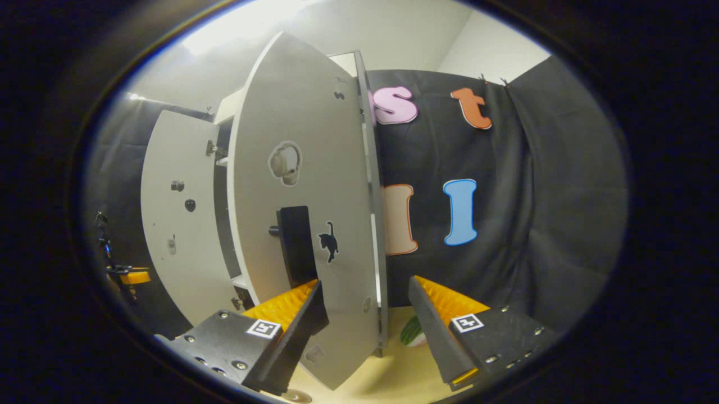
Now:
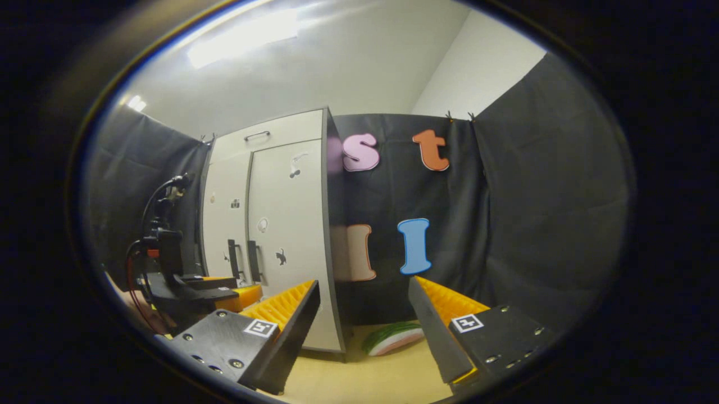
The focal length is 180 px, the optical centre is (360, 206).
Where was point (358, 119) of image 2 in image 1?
[386, 73]
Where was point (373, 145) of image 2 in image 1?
[408, 97]
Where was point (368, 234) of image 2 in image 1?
[409, 196]
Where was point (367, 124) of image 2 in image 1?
[398, 78]
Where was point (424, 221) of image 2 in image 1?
[472, 182]
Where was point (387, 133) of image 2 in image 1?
[423, 87]
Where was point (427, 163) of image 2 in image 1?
[470, 119]
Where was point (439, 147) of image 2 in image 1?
[479, 105]
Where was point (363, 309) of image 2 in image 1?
[400, 287]
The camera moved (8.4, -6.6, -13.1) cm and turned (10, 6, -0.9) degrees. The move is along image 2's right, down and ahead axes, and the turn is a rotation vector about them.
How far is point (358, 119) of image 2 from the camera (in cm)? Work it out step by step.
Same point in image 1: (386, 73)
Lens distortion: too large to triangulate
Estimated depth ~ 93.5 cm
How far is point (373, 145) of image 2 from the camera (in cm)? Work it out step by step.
Same point in image 1: (408, 97)
Lens distortion: too large to triangulate
Estimated depth ~ 89.6 cm
